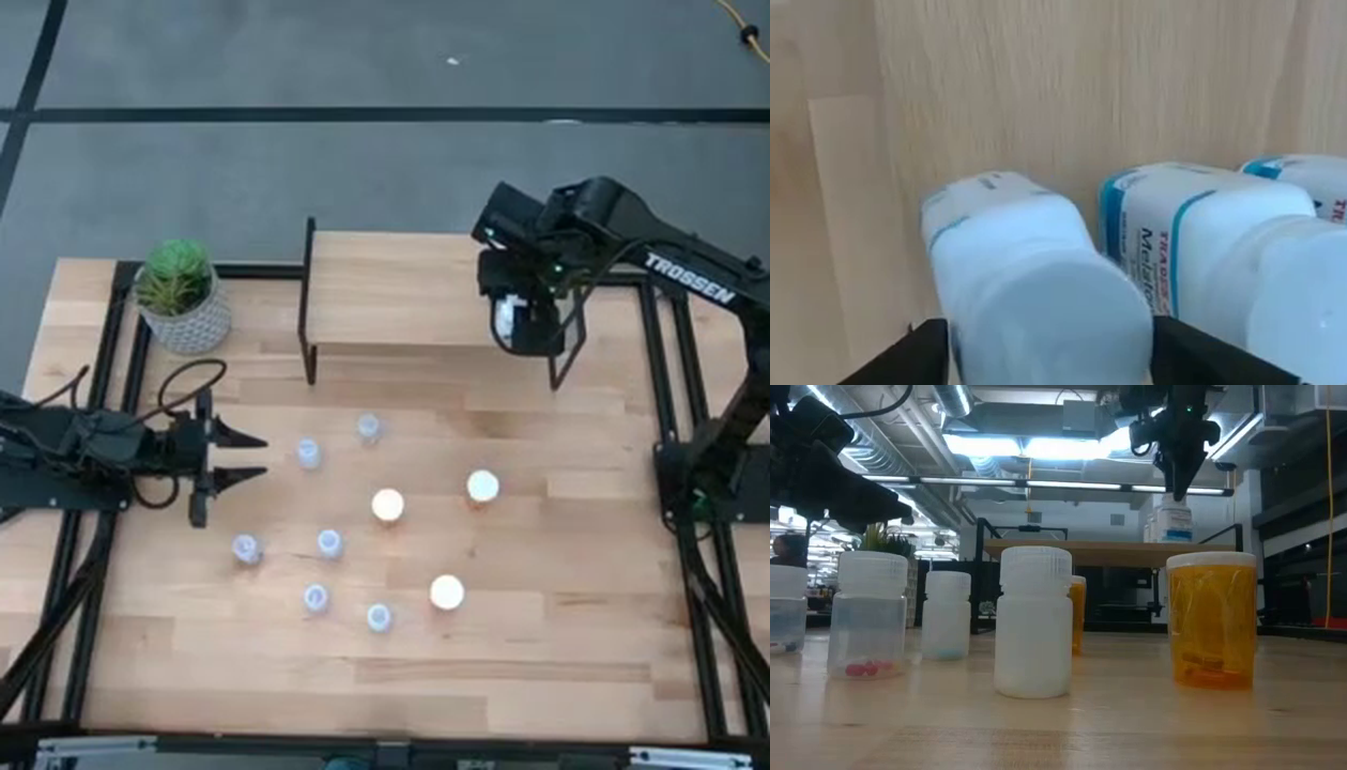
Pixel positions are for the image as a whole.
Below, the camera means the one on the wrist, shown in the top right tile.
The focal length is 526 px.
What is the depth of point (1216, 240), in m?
0.121
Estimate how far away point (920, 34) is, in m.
0.153
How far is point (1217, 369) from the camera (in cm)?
8.2
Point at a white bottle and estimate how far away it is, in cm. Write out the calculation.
Location: (1039, 320)
Opposite edges: (949, 328), (1129, 280)
Span in the image = sqrt((1129 - 949)^2 + (328 - 280)^2) = 186 px
Physical span ≈ 3.5 cm
Distance = focal length * physical span / span in the image = 526 * 3.5 / 186 = 9.9 cm
